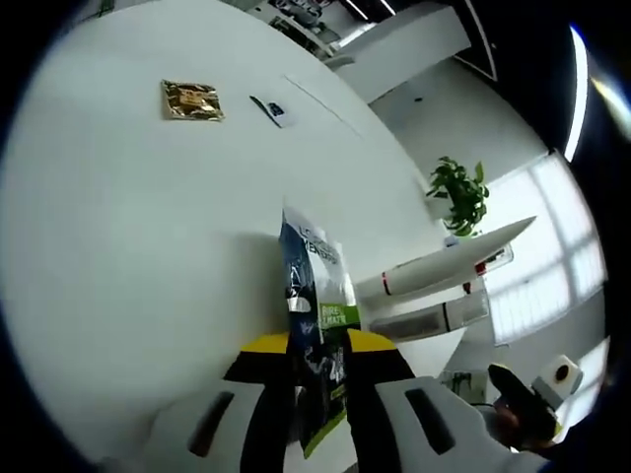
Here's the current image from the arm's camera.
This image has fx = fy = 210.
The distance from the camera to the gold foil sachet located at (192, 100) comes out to 13.8cm.
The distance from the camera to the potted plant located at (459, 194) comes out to 74.4cm.
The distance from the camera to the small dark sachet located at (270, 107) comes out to 22.7cm.
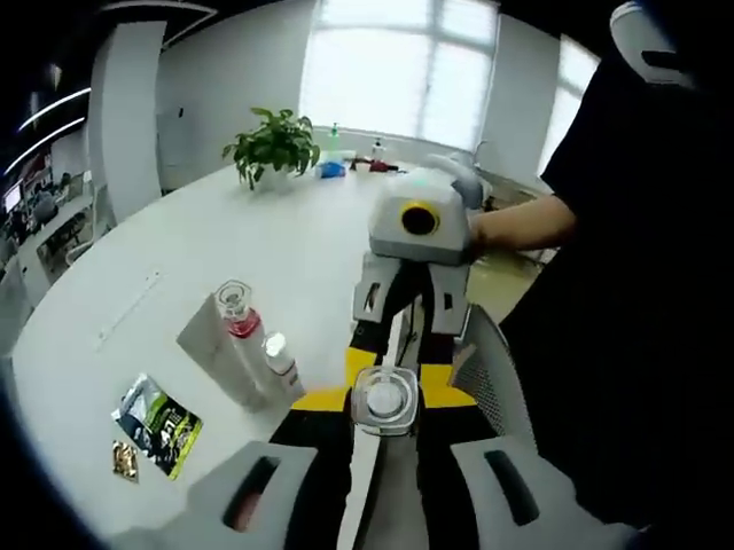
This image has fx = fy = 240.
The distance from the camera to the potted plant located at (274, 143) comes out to 73.7cm.
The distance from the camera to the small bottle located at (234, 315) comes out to 22.1cm.
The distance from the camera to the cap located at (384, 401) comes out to 9.2cm.
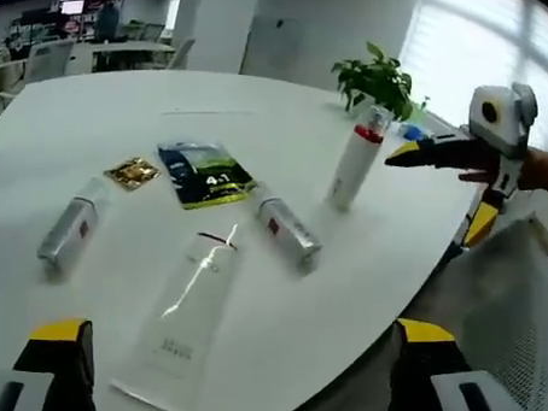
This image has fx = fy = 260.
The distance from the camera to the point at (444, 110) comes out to 194.0cm.
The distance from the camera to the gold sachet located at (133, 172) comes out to 31.8cm.
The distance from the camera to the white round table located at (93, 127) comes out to 39.8cm.
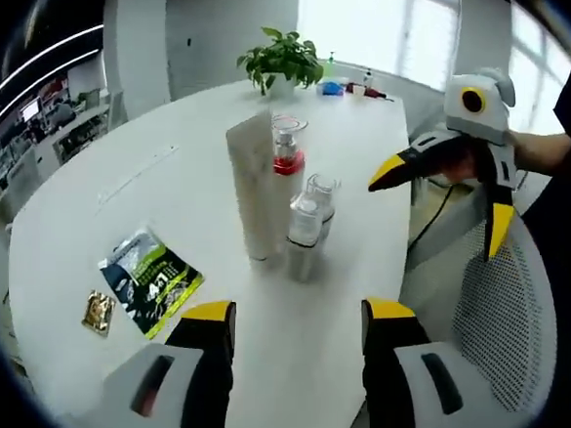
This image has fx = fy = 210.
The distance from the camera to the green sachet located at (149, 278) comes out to 22.9cm.
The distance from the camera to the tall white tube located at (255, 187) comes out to 16.2cm.
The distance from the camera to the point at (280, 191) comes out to 21.2cm.
